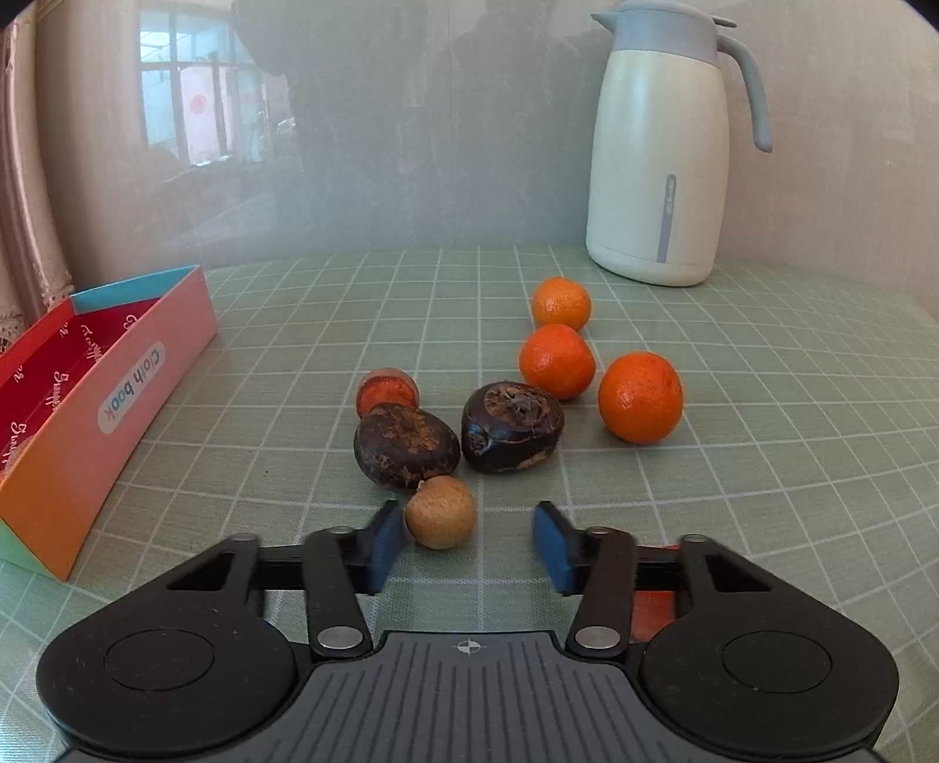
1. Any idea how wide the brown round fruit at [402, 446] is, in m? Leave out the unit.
0.043
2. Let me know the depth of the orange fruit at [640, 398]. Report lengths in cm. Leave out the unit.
18.3
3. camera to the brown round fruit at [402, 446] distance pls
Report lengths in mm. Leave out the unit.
169
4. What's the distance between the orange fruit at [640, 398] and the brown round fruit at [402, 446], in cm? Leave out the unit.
10.4
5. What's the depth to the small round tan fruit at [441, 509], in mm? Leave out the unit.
151
